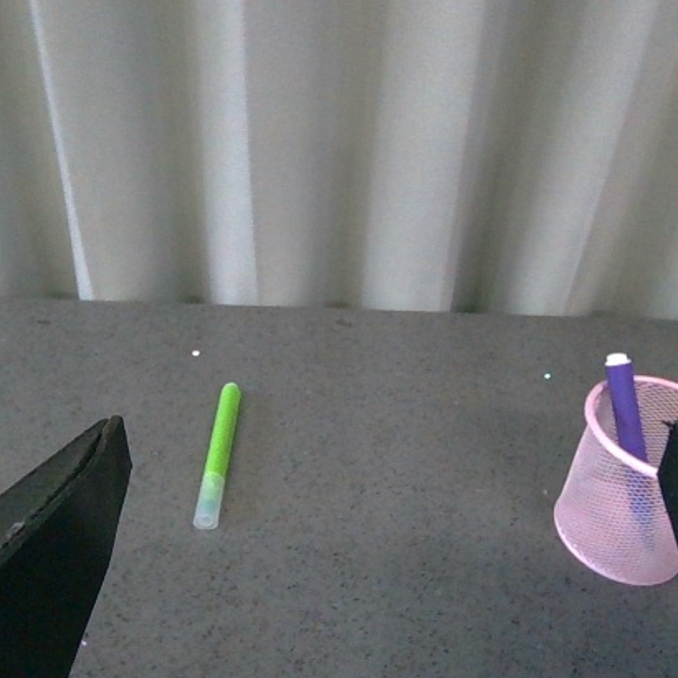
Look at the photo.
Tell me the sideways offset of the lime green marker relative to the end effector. 3.4 inches left
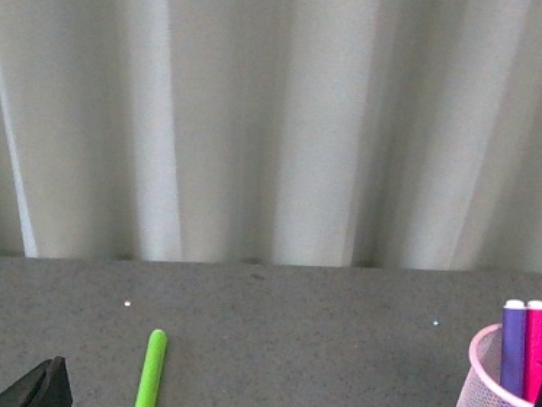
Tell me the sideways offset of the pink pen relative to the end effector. 7.1 inches right
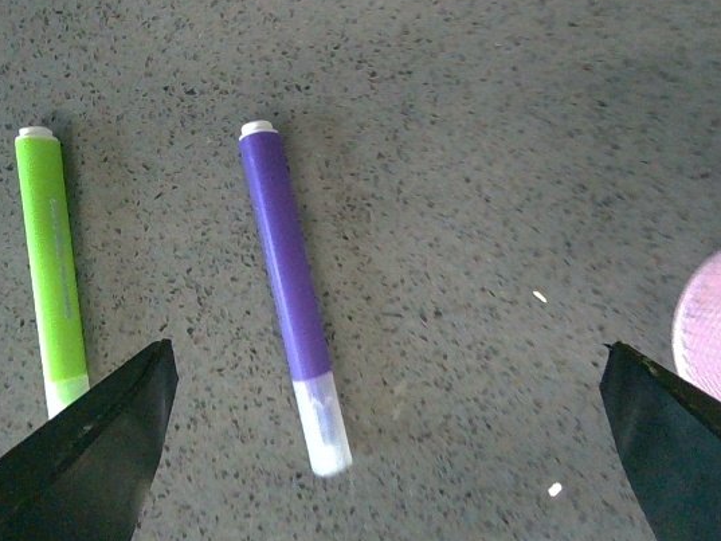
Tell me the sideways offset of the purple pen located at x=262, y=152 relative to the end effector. 1.4 inches left
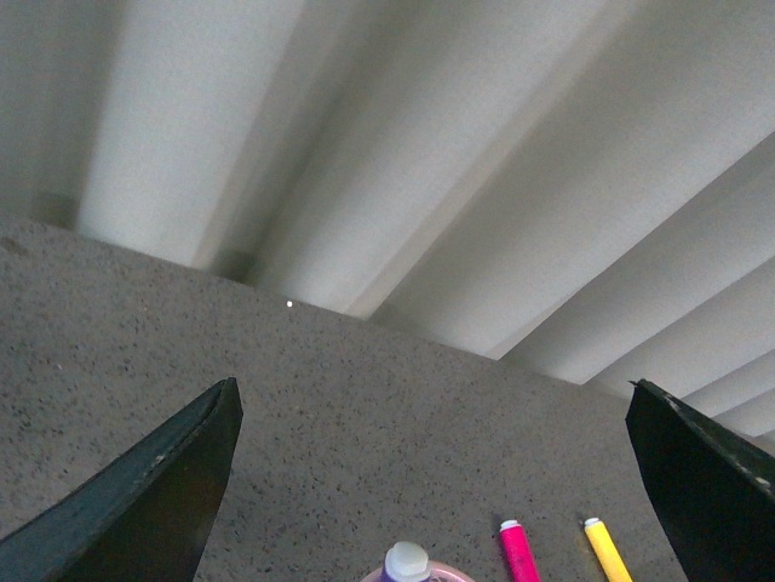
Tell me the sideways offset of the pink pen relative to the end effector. 3.1 inches right
